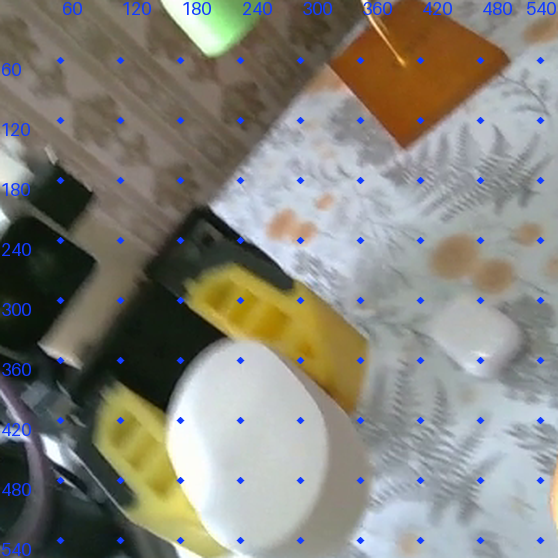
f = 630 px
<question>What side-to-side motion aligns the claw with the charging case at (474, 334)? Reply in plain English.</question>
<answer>Looks like 160 millimetres to the right.</answer>
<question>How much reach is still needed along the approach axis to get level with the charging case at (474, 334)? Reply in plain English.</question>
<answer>Roughly 275 millimetres.</answer>
